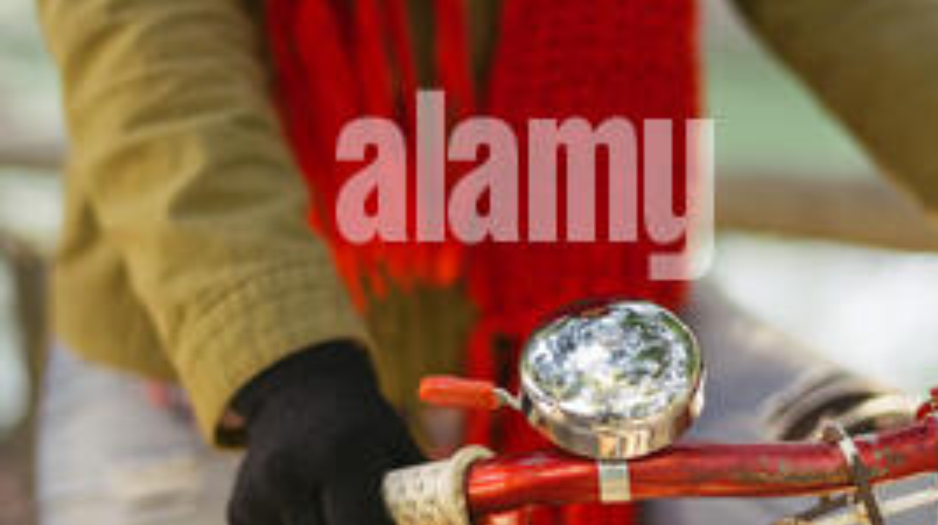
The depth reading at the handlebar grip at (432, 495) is 84.5 centimetres.
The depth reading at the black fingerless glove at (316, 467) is 88.7 centimetres.
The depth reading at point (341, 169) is 113.4 centimetres.
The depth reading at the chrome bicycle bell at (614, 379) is 80.7 centimetres.
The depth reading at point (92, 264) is 114.8 centimetres.
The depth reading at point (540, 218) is 117.1 centimetres.
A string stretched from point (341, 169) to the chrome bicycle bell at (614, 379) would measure 35.5 centimetres.
